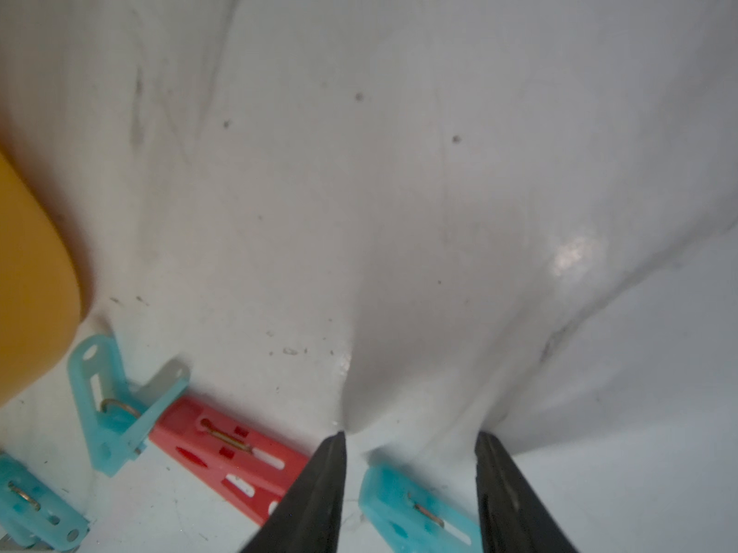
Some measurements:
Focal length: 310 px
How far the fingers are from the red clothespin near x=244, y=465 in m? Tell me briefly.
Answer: 0.054 meters away.
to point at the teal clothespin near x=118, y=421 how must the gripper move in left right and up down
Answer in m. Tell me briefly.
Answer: That's 0.099 meters left and 0.001 meters up.
